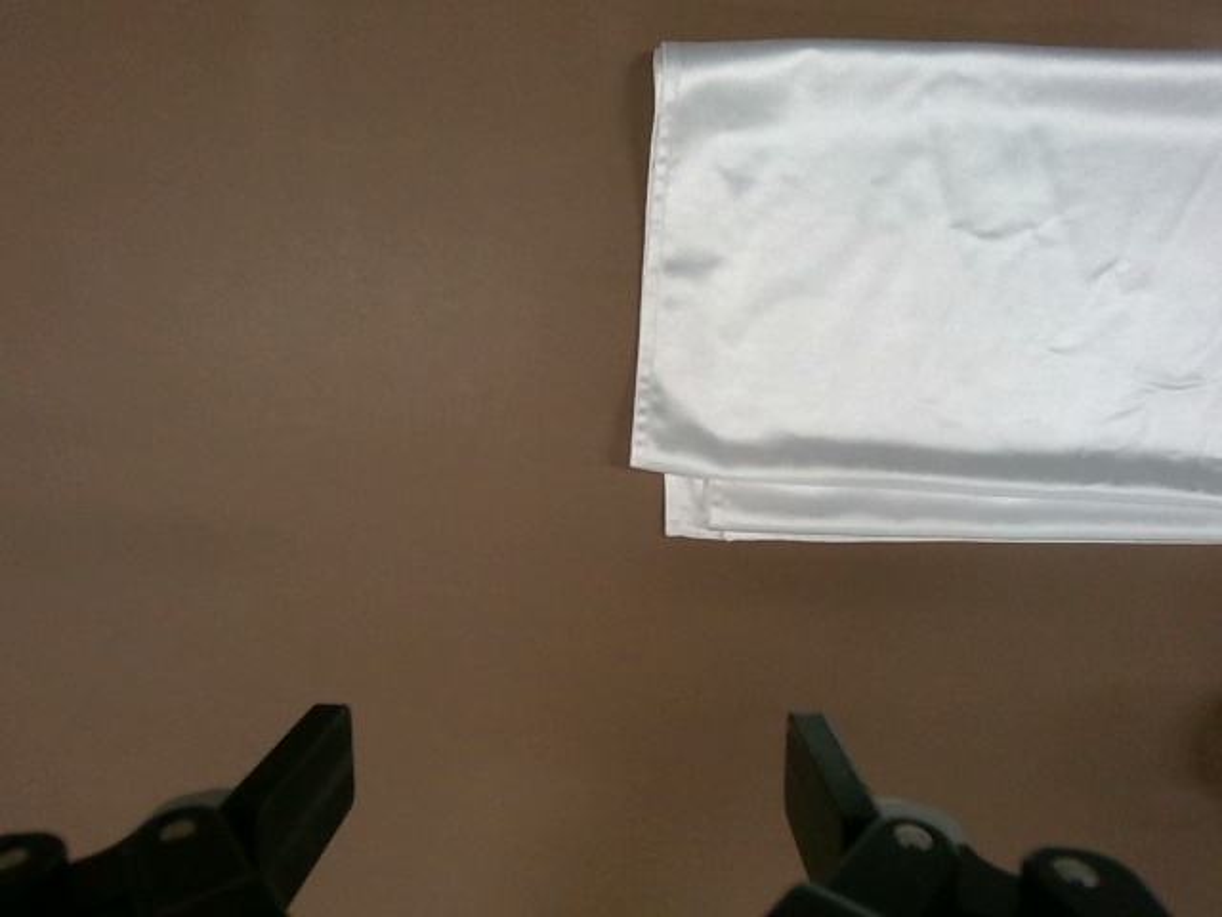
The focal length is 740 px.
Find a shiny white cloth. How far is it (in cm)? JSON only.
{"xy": [930, 300], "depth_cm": 55.2}
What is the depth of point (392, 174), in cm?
54.3
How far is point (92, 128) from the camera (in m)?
0.539
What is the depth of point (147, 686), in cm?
59.0
